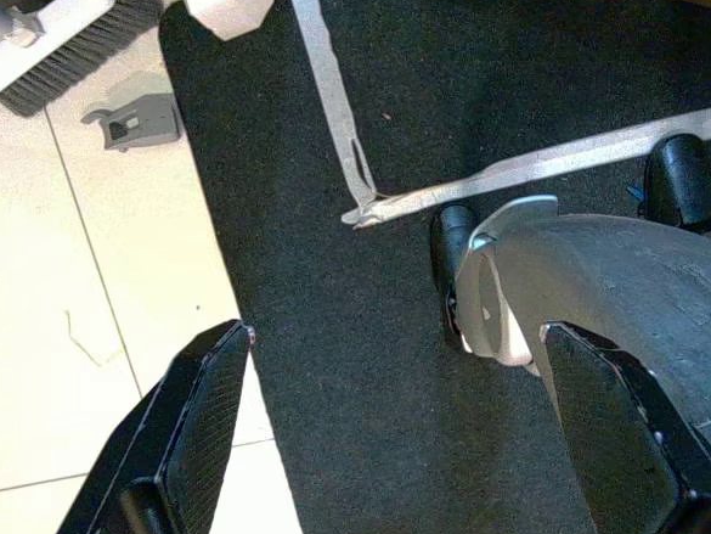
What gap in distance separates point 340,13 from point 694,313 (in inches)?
23.09

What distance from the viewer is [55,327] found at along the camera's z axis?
0.724 m

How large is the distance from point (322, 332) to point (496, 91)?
37.9 cm

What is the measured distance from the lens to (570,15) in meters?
0.583

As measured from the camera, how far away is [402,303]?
0.654 metres

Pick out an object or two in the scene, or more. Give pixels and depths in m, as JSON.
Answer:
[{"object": "dark mat", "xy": [339, 348], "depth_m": 0.675}, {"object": "brush", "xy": [45, 32], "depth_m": 0.562}]

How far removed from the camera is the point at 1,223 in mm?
704

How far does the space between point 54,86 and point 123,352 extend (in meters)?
0.364

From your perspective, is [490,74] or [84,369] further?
[84,369]

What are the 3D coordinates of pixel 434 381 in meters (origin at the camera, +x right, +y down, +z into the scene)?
(0.107, 0.155, 0.667)

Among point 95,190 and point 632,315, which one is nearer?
point 632,315

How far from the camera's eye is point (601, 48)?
0.583m

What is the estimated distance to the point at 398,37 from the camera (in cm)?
60.7

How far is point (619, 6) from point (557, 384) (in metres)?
0.629

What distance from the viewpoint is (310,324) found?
673 millimetres

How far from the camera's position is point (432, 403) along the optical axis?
673 millimetres

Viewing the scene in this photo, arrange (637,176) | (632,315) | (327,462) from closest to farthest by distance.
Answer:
(632,315), (637,176), (327,462)

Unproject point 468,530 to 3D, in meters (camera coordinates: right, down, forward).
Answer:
(0.162, 0.380, 0.702)
